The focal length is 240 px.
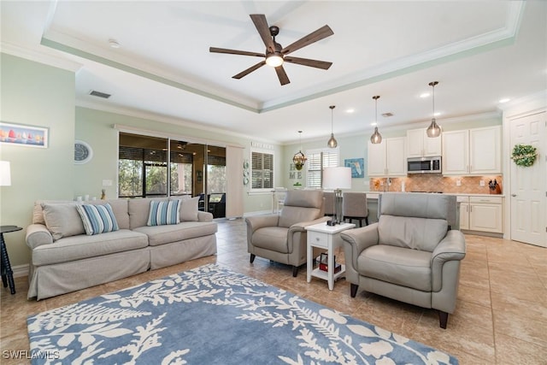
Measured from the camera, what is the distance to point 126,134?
5.34 m

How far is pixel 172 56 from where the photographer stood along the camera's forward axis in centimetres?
338

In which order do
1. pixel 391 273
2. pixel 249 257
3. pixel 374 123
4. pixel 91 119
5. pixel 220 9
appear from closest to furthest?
pixel 391 273 < pixel 220 9 < pixel 249 257 < pixel 91 119 < pixel 374 123

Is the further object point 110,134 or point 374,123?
point 374,123

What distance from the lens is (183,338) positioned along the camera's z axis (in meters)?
1.75

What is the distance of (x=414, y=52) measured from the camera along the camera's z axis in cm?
322

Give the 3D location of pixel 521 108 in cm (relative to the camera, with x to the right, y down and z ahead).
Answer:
(464, -139, 446)

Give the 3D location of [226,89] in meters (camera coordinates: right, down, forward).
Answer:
(-0.90, -1.76, 4.52)

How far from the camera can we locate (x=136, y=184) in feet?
18.1

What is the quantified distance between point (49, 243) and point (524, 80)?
6.64 metres

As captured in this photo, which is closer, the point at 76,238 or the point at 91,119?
the point at 76,238

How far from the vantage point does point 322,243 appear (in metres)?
2.64

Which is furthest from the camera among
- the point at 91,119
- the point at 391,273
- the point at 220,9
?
the point at 91,119

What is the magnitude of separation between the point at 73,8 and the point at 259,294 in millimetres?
3510

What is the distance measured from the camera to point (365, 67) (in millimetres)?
3627

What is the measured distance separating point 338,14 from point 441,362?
311cm

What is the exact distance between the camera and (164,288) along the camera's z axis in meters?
2.57

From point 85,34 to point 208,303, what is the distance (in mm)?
3415

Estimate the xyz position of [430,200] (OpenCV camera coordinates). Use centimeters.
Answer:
(169, 19, 258)

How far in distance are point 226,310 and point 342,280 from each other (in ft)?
4.65

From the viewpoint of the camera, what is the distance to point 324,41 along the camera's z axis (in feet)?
9.82

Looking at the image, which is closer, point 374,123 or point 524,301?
point 524,301

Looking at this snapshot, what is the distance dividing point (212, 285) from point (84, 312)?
1.13 metres
